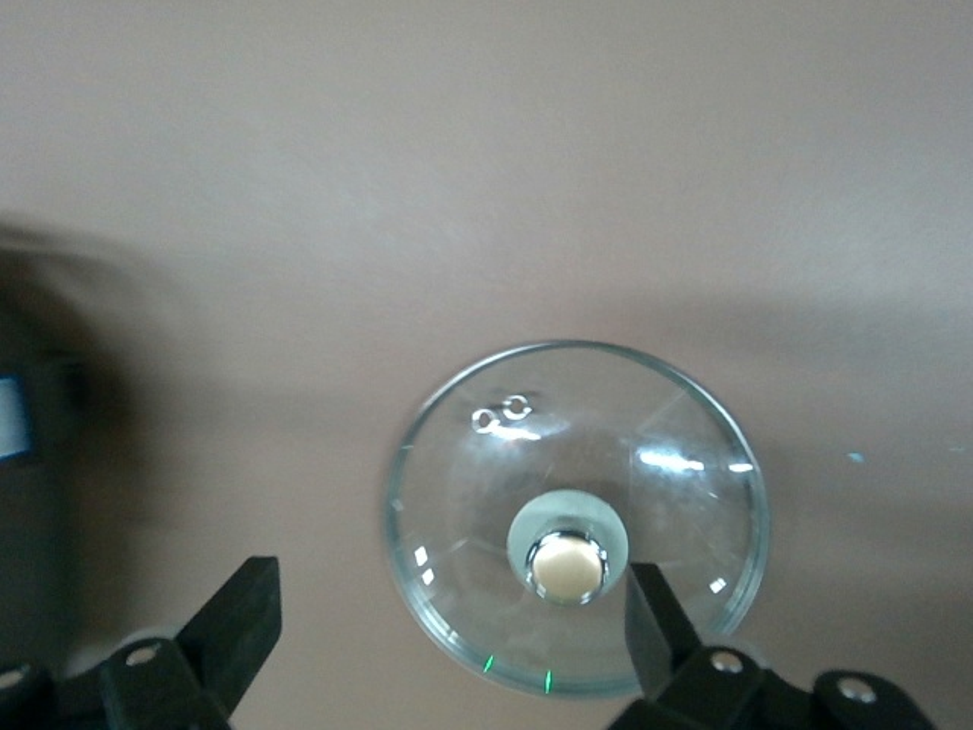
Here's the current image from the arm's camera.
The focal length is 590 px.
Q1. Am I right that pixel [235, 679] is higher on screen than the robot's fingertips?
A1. No.

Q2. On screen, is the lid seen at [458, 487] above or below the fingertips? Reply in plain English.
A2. The lid seen at [458, 487] appears above the fingertips in the picture.

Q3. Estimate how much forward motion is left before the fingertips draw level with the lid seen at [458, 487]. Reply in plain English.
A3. About 21.8 cm along the axis.

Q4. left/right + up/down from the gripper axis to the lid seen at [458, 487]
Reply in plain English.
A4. The gripper should go 1.1 cm left and 3.2 cm down.

